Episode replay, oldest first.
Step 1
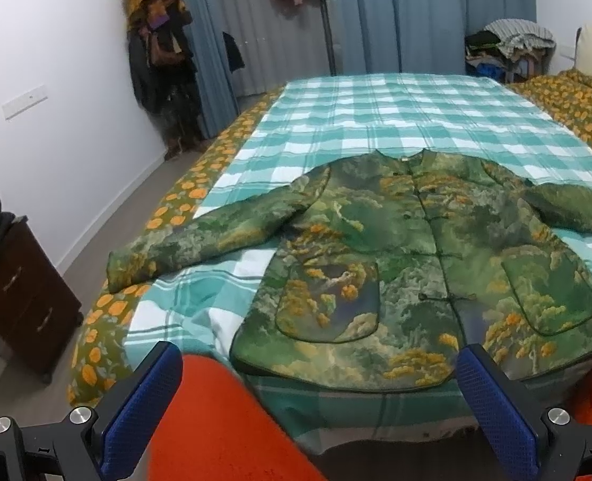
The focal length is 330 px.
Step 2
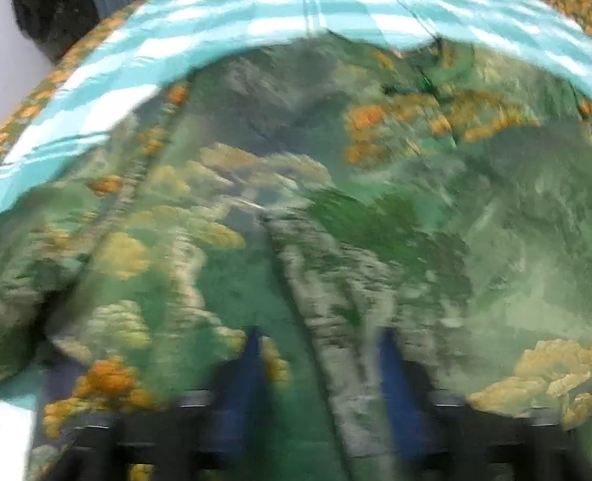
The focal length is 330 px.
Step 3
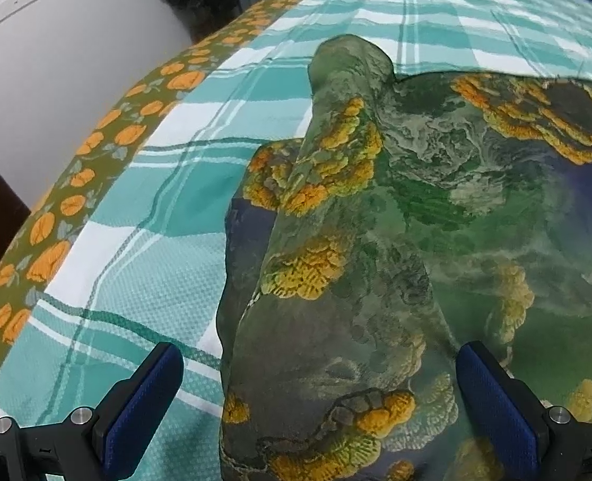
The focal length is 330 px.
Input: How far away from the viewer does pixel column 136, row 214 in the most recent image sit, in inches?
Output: roughly 9.1 inches
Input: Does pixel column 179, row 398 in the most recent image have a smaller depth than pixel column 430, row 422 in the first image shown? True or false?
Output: true
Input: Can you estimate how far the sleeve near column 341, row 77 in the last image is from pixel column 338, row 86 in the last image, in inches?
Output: roughly 0.3 inches
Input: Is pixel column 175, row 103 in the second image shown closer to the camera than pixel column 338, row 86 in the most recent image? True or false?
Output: false
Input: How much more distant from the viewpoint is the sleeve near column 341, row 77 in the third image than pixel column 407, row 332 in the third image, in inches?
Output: roughly 2.1 inches
